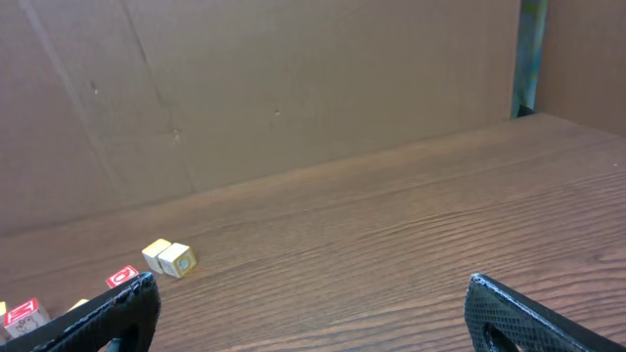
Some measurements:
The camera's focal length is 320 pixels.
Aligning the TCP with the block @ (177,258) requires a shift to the left.
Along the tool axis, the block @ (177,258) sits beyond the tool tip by 24.3 cm.
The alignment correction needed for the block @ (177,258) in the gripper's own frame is 16.8 cm left and 18.9 cm down.
